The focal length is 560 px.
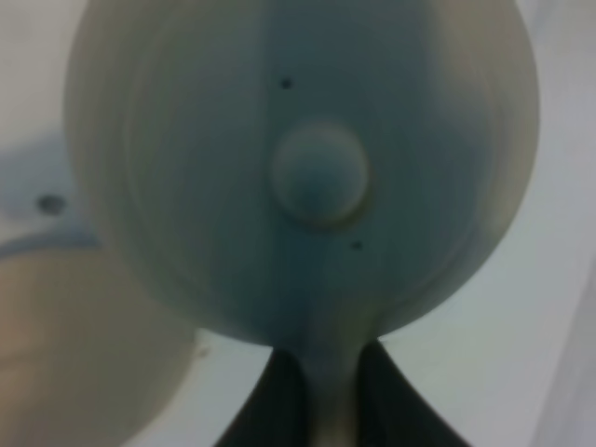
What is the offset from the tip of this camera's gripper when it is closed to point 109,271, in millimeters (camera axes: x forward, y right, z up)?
(88, -73, 14)

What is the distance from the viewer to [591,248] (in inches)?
14.78

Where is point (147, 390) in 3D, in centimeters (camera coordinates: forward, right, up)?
(24.7, -6.5, -7.1)

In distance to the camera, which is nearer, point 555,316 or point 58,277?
point 58,277

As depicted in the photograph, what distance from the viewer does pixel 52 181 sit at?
181 millimetres

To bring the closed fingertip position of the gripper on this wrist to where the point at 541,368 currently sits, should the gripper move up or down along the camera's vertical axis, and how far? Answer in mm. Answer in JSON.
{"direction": "down", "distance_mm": 77}

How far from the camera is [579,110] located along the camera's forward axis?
0.301m

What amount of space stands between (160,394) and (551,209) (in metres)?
0.240

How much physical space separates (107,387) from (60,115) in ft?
0.384

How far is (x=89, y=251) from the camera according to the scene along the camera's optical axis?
20.0 centimetres

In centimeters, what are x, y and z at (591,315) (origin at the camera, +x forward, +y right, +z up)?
(43.0, 22.5, -6.7)

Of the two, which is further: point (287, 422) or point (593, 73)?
point (593, 73)

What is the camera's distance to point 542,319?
1.291 ft

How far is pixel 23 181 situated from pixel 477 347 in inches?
11.65

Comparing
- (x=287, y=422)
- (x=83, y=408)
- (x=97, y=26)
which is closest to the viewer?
(x=287, y=422)

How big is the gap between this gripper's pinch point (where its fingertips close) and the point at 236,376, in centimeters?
16.5

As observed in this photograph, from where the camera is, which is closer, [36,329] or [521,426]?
[36,329]

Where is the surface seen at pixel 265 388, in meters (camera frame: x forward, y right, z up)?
(0.096, -0.005, -0.028)

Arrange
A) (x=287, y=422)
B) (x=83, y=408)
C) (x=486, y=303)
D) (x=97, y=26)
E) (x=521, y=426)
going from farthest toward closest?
(x=521, y=426)
(x=486, y=303)
(x=83, y=408)
(x=97, y=26)
(x=287, y=422)

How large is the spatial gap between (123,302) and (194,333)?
4.0 cm

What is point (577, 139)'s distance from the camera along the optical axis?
1.020ft

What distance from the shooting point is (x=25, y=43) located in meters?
0.160

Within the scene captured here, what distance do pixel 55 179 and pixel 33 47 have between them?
0.133 feet

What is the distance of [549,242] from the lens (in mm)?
347

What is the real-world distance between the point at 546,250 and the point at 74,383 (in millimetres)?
278

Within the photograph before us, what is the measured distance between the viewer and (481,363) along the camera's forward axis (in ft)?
1.258

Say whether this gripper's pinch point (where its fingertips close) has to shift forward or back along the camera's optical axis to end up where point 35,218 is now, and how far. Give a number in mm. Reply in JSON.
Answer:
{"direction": "forward", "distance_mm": 64}
